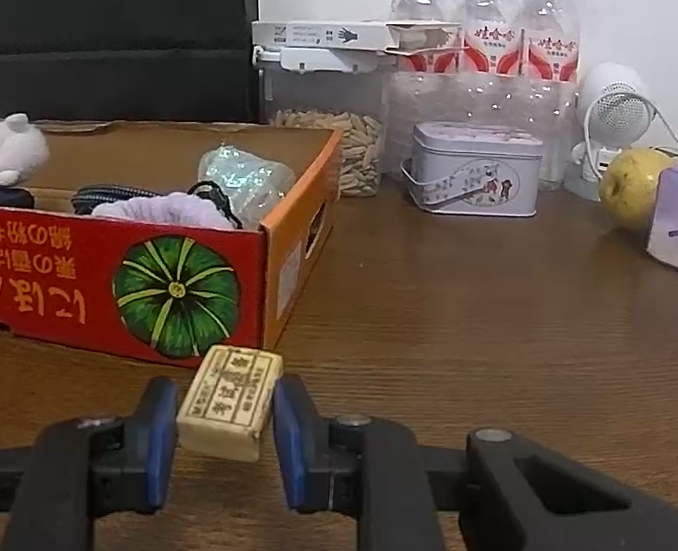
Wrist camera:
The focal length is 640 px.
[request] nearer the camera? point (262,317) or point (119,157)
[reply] Point (262,317)
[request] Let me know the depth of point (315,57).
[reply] Approximately 49.3 centimeters
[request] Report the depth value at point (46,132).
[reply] Approximately 49.2 centimeters
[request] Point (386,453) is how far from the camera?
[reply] Approximately 9.0 centimeters
